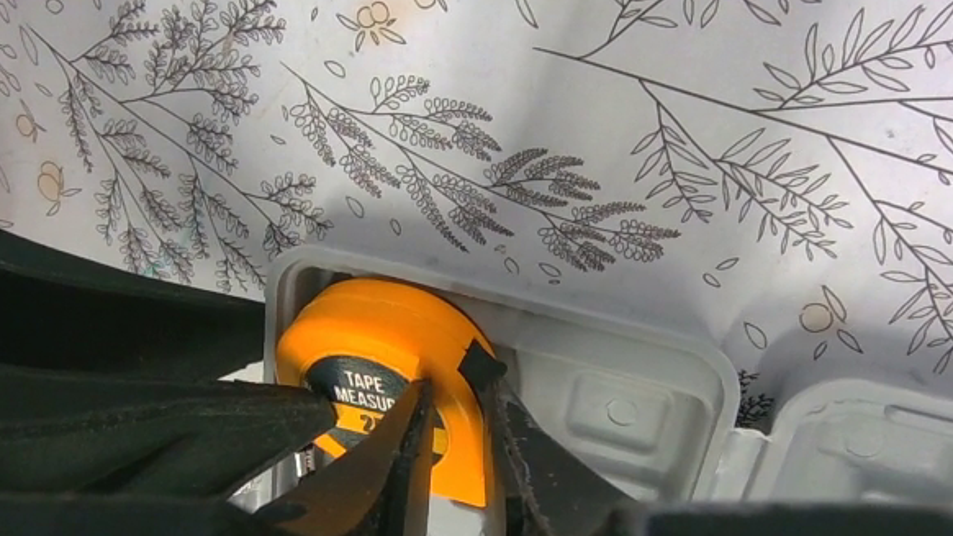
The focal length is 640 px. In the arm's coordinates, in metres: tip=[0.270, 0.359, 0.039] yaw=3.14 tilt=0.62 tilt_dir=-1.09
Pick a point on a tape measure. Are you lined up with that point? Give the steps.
Tape measure: pixel (369, 336)
Going straight down, the gripper lands at: (458, 390)
Error right in the image ≈ -0.020 m
Error up in the image ≈ 0.013 m
Image right, in the arm's axes = (cos(yaw), sin(yaw)) = (cos(3.14), sin(3.14)) = (-1.000, 0.002)
Image up, in the arm's axes = (-sin(yaw), cos(yaw)) = (-0.002, -1.000)
Move = error right × image right + error up × image up = -0.020 × (-1.000, 0.002) + 0.013 × (-0.002, -1.000) = (0.020, -0.013) m
Target = tip + move = (0.270, 0.359) + (0.020, -0.013) = (0.290, 0.346) m
Distance to move = √(0.020² + (-0.013)²) = 0.024 m
Lined up (within 0.02 m)? 0.024 ≥ 0.02, so no
